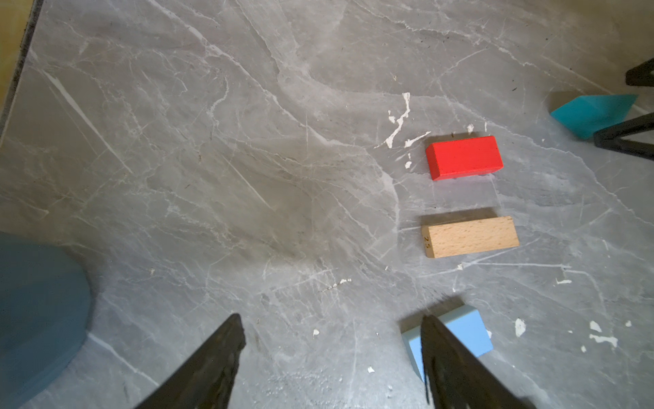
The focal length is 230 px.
- left/right shift for the teal triangle near x=588, y=111 (centimetres; positive means left): -24.1
- end effector lateral offset to the light blue block near x=467, y=331 (centimetres; positive means left): -10.4
- TCP vertical move in camera frame for the light blue block near x=467, y=331: down
- fingertip plane to the light blue block near x=467, y=331 (centimetres): 4.8
